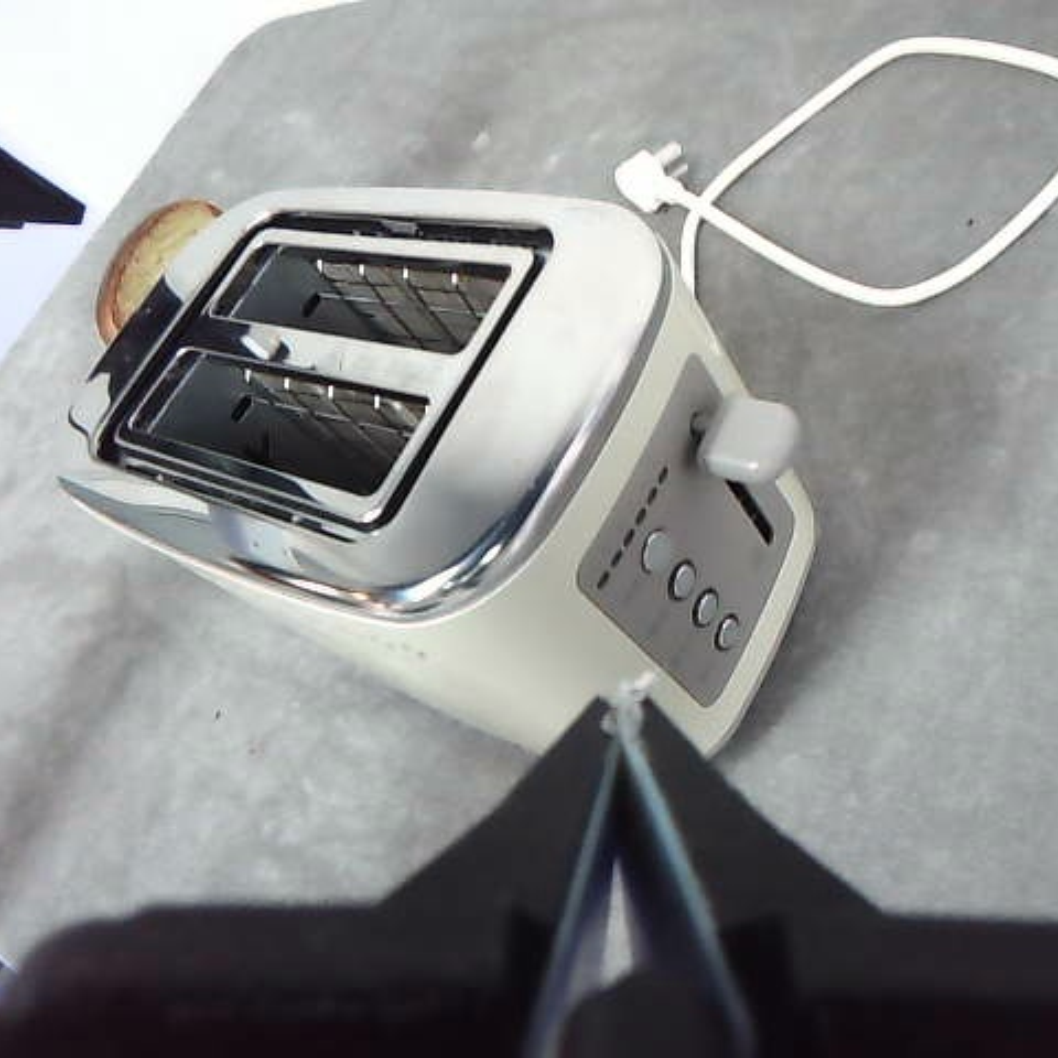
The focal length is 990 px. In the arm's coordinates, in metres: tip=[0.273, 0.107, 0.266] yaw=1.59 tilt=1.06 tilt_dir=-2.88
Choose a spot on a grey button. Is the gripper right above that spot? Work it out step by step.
Grey button: pixel (728, 638)
Spot straight below the gripper: (944, 1039)
Offset right in the picture ≈ -0.044 m
Offset up in the picture ≈ 0.122 m
Picture right, in the arm's axes = (cos(yaw), sin(yaw)) = (cos(1.59), sin(1.59)) = (-0.019, 1.000)
Picture up, in the arm's axes = (-sin(yaw), cos(yaw)) = (-1.000, -0.019)
Move = offset right × picture right + offset up × picture up = -0.044 × (-0.019, 1.000) + 0.122 × (-1.000, -0.019) = (-0.121, -0.046) m
Goal = tip + move = (0.273, 0.107) + (-0.121, -0.046) = (0.152, 0.061) m
Distance to move = √((-0.121)² + (-0.046)²) = 0.129 m
Lined up (within 0.02 m)? 0.129 ≥ 0.02, so no
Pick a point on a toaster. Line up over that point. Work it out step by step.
Toaster: pixel (452, 428)
Spot straight below the gripper: (944, 1039)
Offset right in the picture ≈ -0.086 m
Offset up in the picture ≈ 0.137 m
Picture right, in the arm's axes = (cos(yaw), sin(yaw)) = (cos(1.59), sin(1.59)) = (-0.019, 1.000)
Picture up, in the arm's axes = (-sin(yaw), cos(yaw)) = (-1.000, -0.019)
Move = offset right × picture right + offset up × picture up = -0.086 × (-0.019, 1.000) + 0.137 × (-1.000, -0.019) = (-0.135, -0.089) m
Goal = tip + move = (0.273, 0.107) + (-0.135, -0.089) = (0.138, 0.018) m
Distance to move = √((-0.135)² + (-0.089)²) = 0.162 m
Lined up before moving (within 0.02 m)? 0.162 ≥ 0.02, so no
